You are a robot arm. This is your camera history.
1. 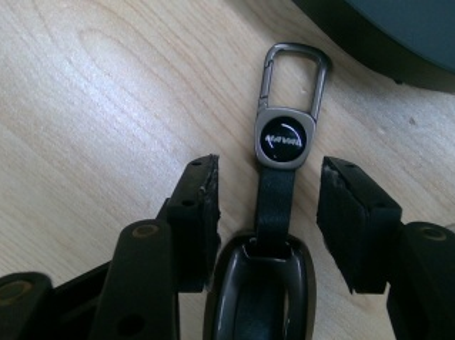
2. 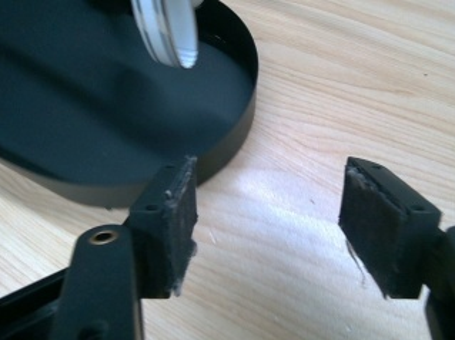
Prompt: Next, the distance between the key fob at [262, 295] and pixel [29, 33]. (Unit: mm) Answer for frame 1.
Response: Looks like 120 mm.

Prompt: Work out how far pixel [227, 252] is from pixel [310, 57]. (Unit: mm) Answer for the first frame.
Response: Around 72 mm, point to point.

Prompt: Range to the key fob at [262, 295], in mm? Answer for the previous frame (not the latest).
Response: 96 mm from the camera.

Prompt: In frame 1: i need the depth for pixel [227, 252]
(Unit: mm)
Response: That's 94 mm.

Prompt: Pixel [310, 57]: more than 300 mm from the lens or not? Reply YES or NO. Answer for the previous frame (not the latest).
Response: NO

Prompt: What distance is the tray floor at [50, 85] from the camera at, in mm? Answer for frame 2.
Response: Its depth is about 211 mm.

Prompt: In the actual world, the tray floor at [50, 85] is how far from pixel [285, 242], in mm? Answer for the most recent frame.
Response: That's roughly 182 mm.

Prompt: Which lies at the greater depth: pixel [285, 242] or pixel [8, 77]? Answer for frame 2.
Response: I'd go with pixel [8, 77].

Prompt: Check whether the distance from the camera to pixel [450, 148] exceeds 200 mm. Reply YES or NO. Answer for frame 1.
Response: NO

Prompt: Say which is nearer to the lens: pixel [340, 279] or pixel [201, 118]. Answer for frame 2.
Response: Pixel [340, 279] is nearer.

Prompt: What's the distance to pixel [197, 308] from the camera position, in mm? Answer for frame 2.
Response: Its depth is about 144 mm.

